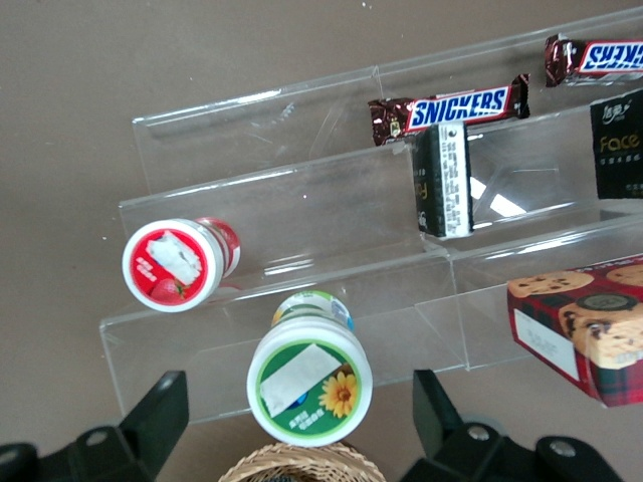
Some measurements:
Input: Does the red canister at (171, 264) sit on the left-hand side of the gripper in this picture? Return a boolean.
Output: True
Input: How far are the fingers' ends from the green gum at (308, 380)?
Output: 1.4 centimetres.
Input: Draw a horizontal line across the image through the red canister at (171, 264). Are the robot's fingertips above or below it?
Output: Below.
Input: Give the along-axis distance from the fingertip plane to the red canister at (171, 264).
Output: 7.2 centimetres.
